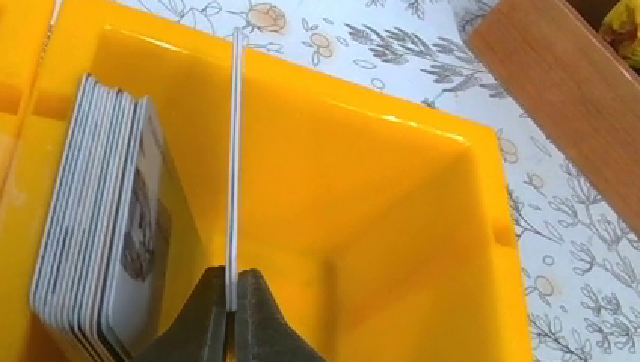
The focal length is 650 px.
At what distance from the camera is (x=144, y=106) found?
13.7 centimetres

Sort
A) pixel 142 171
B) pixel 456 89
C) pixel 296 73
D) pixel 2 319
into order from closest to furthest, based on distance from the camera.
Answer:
pixel 2 319 < pixel 142 171 < pixel 296 73 < pixel 456 89

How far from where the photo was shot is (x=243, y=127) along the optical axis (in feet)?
0.577

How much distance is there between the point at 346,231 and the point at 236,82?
0.087 meters

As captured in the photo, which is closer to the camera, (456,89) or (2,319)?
(2,319)

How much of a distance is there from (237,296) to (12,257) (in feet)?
0.137

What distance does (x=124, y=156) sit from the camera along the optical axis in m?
0.128

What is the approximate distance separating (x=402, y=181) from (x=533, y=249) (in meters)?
0.123

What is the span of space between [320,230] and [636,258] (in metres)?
0.178

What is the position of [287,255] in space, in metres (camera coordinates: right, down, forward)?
(-0.012, 0.026, 0.224)

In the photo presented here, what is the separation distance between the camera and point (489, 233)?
0.538ft

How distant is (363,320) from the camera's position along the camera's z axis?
0.669 ft

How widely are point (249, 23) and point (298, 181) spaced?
0.378 ft

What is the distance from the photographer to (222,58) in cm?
16.0

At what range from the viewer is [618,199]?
32.4 centimetres

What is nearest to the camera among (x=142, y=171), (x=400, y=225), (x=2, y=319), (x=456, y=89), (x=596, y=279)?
(x=2, y=319)

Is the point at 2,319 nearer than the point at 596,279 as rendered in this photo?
Yes

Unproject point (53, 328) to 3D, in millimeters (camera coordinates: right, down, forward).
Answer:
(-45, 25, 105)

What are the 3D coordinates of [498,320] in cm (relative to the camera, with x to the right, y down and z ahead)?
(4.0, 3.2, 15.2)

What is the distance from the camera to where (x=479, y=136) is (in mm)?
181

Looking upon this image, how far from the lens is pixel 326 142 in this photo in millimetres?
181

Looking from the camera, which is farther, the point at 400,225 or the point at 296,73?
the point at 400,225

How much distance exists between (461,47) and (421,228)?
0.182 metres
